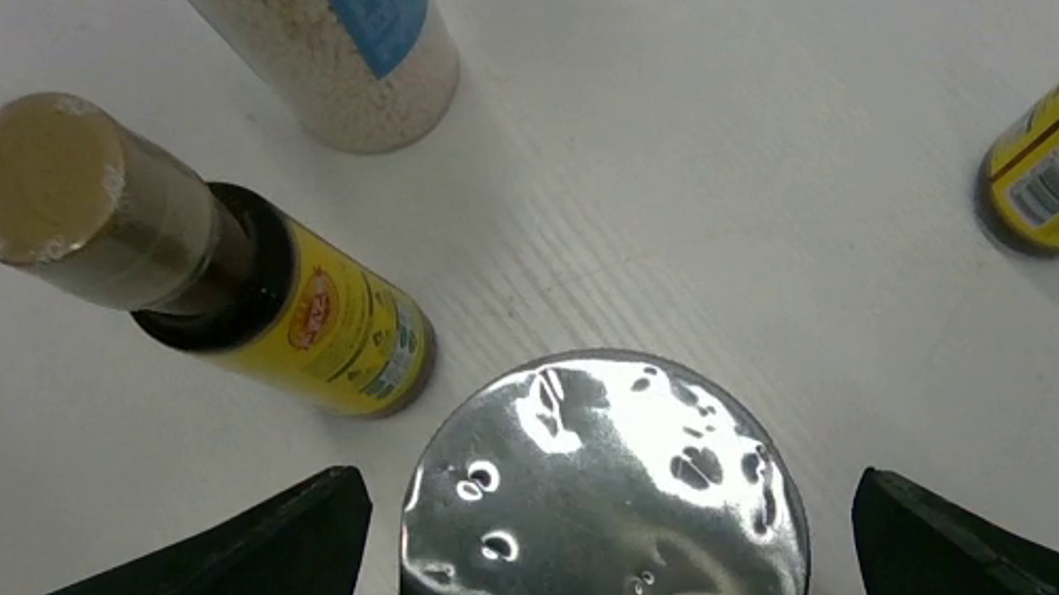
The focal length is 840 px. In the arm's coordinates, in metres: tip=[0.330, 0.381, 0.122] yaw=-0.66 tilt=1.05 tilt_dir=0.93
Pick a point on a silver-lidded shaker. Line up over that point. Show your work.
Silver-lidded shaker: pixel (604, 585)
Spot straight below the gripper: (604, 486)
Gap right in the picture ≈ 0.002 m
Gap up in the picture ≈ -0.015 m
Picture right, in the arm's axes = (cos(yaw), sin(yaw)) = (cos(-0.66), sin(-0.66)) = (0.790, -0.613)
Picture up, in the arm's axes = (-sin(yaw), cos(yaw)) = (0.613, 0.790)
Move = gap right × picture right + gap up × picture up = 0.002 × (0.790, -0.613) + (-0.015) × (0.613, 0.790) = (-0.008, -0.013) m
New position = tip + move = (0.330, 0.381) + (-0.008, -0.013) = (0.322, 0.368) m
Distance to move = √((-0.008)² + (-0.013)²) = 0.015 m
Lined up before the move (within 0.02 m)? 0.015 < 0.02, so yes
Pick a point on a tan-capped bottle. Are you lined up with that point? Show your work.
Tan-capped bottle: pixel (189, 269)
Spot straight below the gripper: (604, 486)
Gap right in the picture ≈ -0.070 m
Gap up in the picture ≈ 0.036 m
Picture right, in the arm's axes = (cos(yaw), sin(yaw)) = (cos(-0.66), sin(-0.66)) = (0.790, -0.613)
Picture up, in the arm's axes = (-sin(yaw), cos(yaw)) = (0.613, 0.790)
Move = gap right × picture right + gap up × picture up = -0.070 × (0.790, -0.613) + 0.036 × (0.613, 0.790) = (-0.033, 0.071) m
New position = tip + move = (0.330, 0.381) + (-0.033, 0.071) = (0.297, 0.452) m
Distance to move = √((-0.033)² + 0.071²) = 0.078 m
Lined up (within 0.02 m)? 0.078 ≥ 0.02, so no
